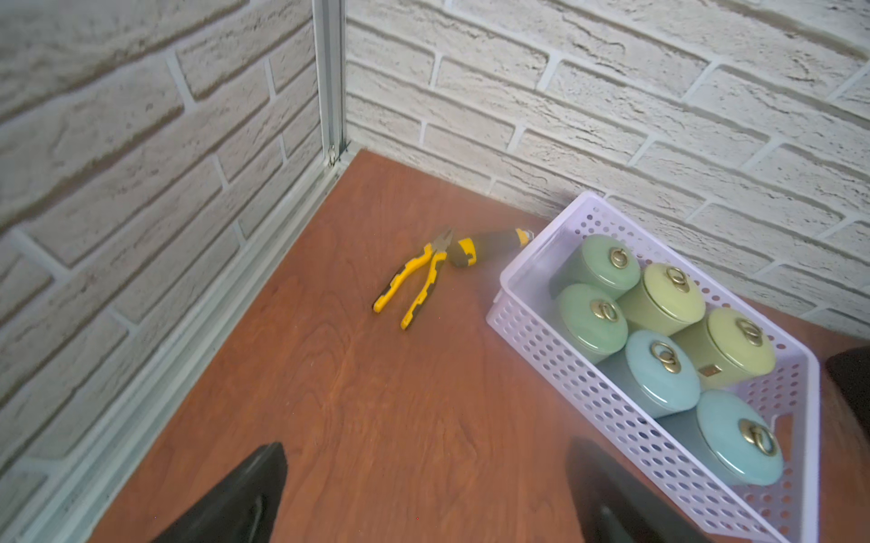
Input: How far must you still advance to be level with the basket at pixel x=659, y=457 (millimeters)?
Output: 135
Input: Compute the distance from the fingertips to the tea canister at pixel x=726, y=345. (Unit: millimeters)
Output: 420
Input: I need to line up with the basket. How far sideways (millimeters)? Use signs: + is right.
Output: +234
